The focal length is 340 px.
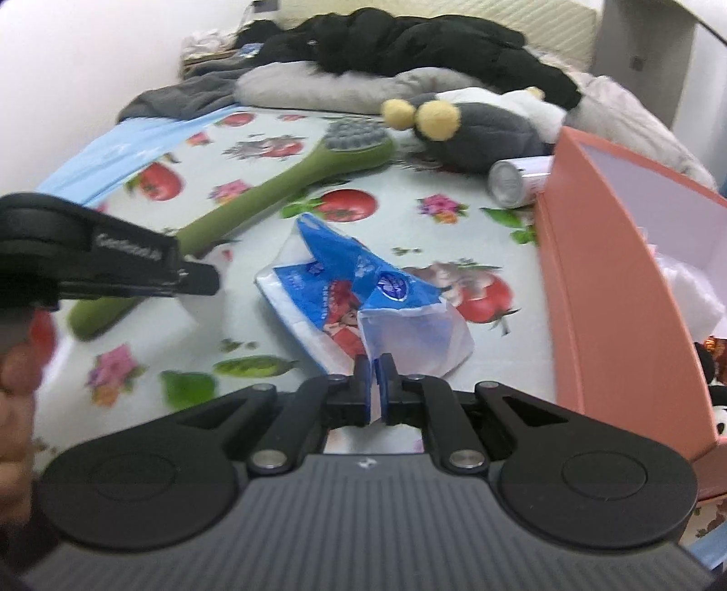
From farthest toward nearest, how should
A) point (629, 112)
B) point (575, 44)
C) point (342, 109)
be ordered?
point (575, 44), point (629, 112), point (342, 109)

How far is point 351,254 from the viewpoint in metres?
0.192

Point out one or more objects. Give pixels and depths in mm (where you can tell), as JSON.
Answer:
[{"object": "pink box", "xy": [605, 291], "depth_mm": 171}, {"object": "tissue pack", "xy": [364, 296]}]

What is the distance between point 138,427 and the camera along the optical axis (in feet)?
0.201

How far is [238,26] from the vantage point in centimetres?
141.1

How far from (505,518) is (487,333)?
0.698ft

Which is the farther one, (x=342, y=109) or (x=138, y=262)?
(x=342, y=109)

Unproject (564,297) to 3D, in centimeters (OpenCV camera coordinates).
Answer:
(15.3, 1.1, 23.1)

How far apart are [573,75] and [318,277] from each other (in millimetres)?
1195

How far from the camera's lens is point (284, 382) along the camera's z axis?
0.209 m

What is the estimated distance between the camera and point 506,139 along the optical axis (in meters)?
0.359

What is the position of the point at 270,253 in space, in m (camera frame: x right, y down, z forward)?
(-0.090, -0.027, 0.302)

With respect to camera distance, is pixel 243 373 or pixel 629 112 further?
pixel 629 112

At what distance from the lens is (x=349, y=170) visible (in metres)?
0.403

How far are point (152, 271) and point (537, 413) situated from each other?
139mm

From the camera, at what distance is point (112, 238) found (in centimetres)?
9.6

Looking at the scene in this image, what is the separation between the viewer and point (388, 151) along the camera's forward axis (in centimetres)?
41.7

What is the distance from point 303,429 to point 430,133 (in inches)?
14.49
